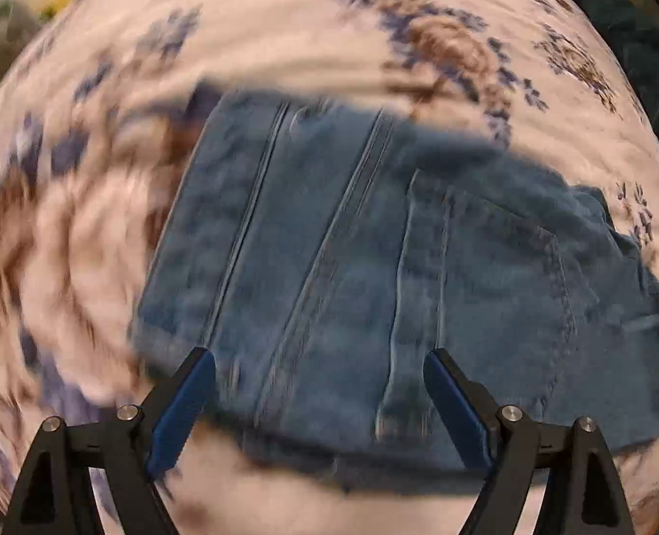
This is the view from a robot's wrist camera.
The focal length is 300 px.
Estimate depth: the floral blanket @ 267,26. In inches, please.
About 7.4 in.
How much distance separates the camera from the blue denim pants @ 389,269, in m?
I'd estimate 0.144 m.
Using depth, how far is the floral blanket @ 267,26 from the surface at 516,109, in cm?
Around 22.9 cm, point to point.
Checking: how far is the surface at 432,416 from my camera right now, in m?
Approximately 0.133 m.
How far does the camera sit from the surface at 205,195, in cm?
I'd say 12.6 cm.
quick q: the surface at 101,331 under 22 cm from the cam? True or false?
true
